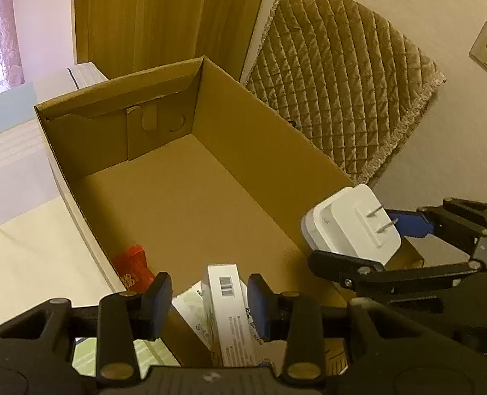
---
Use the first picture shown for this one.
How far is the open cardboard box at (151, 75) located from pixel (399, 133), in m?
0.484 m
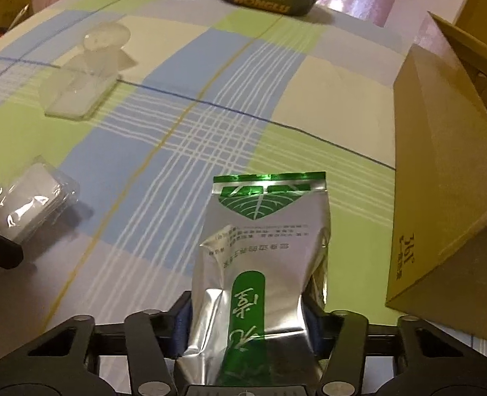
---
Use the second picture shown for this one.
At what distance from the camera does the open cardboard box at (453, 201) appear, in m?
0.153 m
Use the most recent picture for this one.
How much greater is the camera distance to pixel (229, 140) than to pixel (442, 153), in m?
0.089 m
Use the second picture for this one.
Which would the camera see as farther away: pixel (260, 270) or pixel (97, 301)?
pixel (97, 301)
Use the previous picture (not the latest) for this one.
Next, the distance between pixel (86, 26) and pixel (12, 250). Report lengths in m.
0.420 m
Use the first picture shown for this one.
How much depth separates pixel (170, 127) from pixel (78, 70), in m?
0.085 m
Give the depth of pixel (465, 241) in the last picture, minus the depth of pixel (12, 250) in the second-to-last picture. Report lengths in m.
-0.155 m
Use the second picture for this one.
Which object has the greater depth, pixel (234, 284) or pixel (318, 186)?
pixel (318, 186)
